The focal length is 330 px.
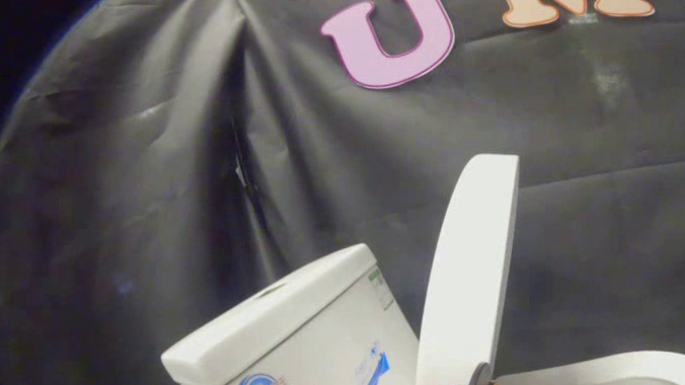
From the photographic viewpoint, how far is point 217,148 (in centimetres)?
65.9

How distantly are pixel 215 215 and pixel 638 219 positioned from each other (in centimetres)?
77.5

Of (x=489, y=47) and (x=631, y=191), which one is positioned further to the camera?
(x=489, y=47)

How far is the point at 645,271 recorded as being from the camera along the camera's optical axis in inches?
15.29

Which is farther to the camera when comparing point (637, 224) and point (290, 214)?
point (290, 214)

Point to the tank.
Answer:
(293, 344)

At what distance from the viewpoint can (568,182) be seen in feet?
1.516

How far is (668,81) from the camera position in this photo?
35.1cm

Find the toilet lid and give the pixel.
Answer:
(473, 280)

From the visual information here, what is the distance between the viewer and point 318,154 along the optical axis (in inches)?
27.10

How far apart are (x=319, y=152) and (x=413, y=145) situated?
0.645 feet

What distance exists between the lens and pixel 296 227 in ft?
2.277

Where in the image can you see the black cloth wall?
(627, 173)

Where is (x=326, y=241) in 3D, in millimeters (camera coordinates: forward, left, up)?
(684, 34, -112)

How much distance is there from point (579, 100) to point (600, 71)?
0.083 m

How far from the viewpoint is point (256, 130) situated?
2.354 feet

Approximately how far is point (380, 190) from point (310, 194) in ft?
0.511

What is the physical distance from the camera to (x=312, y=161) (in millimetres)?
696

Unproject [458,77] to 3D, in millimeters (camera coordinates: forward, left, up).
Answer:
(551, -184, 248)
